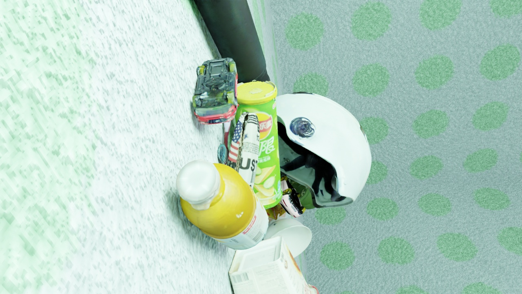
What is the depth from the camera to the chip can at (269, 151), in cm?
62.9
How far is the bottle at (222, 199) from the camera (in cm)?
39.3
